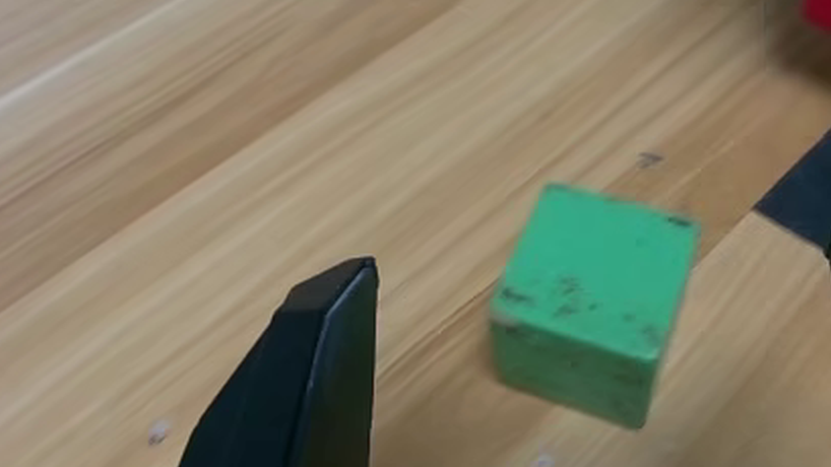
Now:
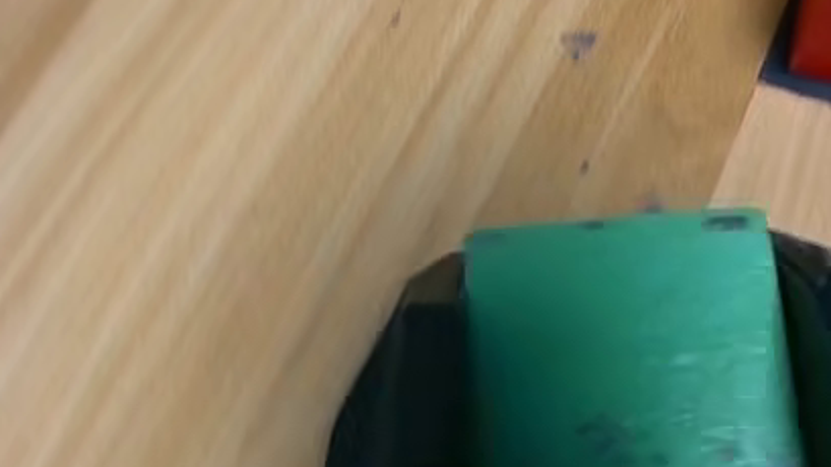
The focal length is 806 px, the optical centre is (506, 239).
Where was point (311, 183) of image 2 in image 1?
[464, 185]
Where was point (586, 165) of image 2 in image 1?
hidden
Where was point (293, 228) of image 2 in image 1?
[445, 204]
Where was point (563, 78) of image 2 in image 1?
[633, 174]
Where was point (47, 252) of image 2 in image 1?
[302, 175]
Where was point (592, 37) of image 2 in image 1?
[659, 158]
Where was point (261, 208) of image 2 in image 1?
[430, 188]
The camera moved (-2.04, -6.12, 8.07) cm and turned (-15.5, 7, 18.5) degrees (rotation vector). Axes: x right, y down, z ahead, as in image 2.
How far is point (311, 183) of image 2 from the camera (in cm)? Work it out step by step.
Same point in image 1: (464, 185)
Lens distortion: small
Without the rotation = (464, 185) rotated by (15.5, -7, -18.5) degrees = (307, -8)
Shift in y = -8 - 183 = -191 px
Pixels from centre = -8 - 239 = -247 px
Depth = (focal length · move down - pixels from centre · move ahead) / shift = (806 · (-6.12) - (-247) · 8.07) / (-191) = (-4932.72 - (-1993.29)) / (-191) = -2939.43 / (-191) = 15.4 cm
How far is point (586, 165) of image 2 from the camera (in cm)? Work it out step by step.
Same point in image 1: hidden, so can't triangulate
Estimated depth ≈ 15.2 cm
